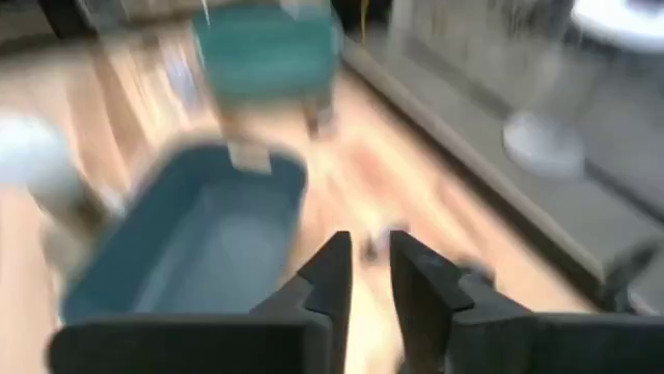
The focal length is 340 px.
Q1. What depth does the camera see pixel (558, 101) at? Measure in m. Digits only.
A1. 1.766

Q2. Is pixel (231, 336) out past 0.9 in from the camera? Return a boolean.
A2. true

